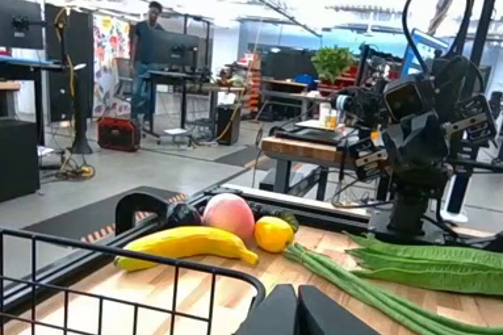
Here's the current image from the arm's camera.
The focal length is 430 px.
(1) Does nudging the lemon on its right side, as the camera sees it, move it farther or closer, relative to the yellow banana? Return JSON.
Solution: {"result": "closer"}
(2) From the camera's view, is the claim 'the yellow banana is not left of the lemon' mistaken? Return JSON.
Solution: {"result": "yes"}
